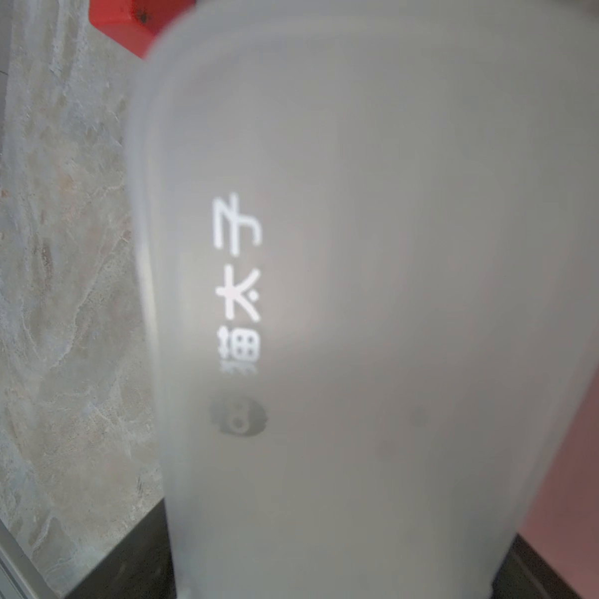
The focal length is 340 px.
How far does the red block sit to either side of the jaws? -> 77 mm left
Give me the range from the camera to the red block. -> ~133 mm
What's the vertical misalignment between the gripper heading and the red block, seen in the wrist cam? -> 125 mm up
